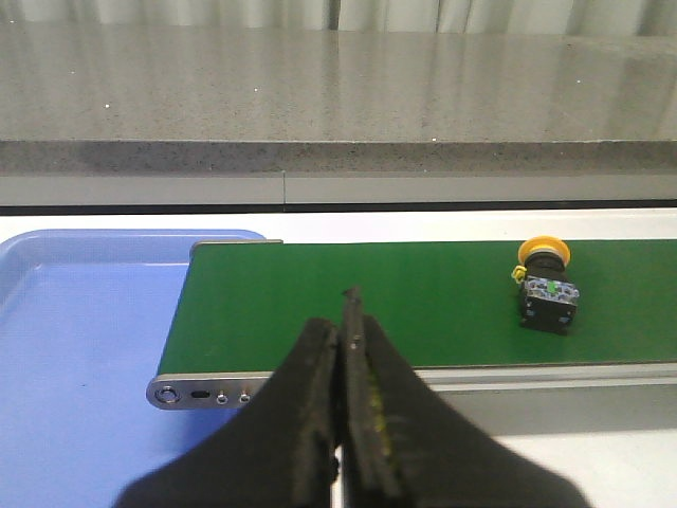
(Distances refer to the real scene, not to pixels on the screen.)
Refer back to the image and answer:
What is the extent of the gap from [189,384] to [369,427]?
27.7cm

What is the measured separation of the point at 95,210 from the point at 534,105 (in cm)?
58.8

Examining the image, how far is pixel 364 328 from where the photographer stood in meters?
0.107

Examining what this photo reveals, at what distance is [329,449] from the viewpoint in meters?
0.085

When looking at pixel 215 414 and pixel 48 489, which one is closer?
pixel 48 489

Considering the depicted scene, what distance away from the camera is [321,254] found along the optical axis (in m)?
0.449

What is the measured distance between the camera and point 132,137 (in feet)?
1.910

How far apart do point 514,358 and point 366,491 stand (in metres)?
0.309

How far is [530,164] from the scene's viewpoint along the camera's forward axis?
24.48 inches

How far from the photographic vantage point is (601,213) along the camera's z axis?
0.652m

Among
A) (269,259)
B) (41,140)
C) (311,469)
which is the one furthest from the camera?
(41,140)

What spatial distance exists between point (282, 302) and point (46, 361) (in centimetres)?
19.9

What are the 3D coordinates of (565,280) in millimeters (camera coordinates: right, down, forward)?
(163, 36, 376)

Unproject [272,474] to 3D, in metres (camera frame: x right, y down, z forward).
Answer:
(-0.008, 0.028, 0.061)

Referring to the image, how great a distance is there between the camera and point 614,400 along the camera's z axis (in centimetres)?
40.4

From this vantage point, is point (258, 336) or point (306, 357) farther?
point (258, 336)

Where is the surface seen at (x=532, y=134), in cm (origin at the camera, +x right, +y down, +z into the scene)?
(23.1, -11.4, 62.4)

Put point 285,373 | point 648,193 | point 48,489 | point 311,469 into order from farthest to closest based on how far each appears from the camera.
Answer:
point 648,193, point 48,489, point 285,373, point 311,469

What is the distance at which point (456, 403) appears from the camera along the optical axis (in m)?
0.401

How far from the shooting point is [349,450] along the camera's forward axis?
7.9cm

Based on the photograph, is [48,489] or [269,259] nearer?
[48,489]

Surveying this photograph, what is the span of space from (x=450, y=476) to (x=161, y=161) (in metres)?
0.582

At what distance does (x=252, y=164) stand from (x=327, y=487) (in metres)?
0.544
